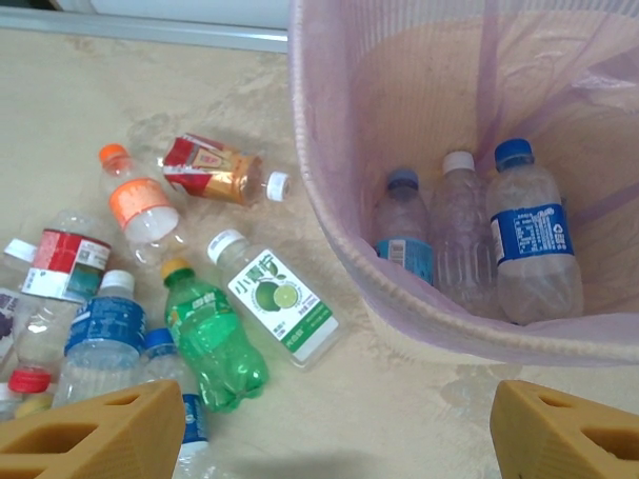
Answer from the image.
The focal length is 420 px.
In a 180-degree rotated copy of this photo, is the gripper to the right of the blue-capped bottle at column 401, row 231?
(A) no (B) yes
B
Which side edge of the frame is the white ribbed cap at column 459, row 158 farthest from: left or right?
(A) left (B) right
A
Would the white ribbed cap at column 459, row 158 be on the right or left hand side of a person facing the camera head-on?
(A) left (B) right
A
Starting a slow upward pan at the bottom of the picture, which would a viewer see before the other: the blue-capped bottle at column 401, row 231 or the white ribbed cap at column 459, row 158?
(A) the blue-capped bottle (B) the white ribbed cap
A
